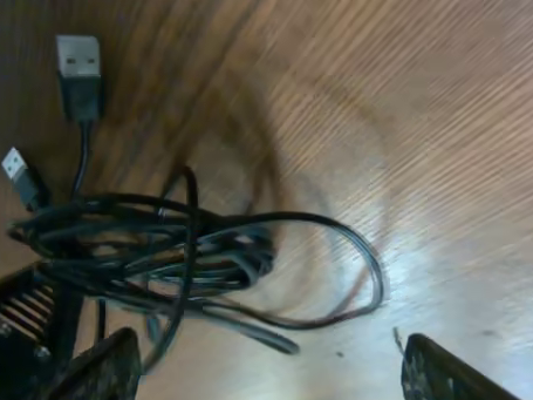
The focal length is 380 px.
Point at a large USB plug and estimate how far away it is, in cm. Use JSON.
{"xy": [79, 58], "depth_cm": 13.5}
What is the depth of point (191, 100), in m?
0.137
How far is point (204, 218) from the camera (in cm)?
16.6
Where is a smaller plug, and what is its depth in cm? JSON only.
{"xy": [18, 164], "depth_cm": 18.9}
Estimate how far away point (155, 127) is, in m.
0.151
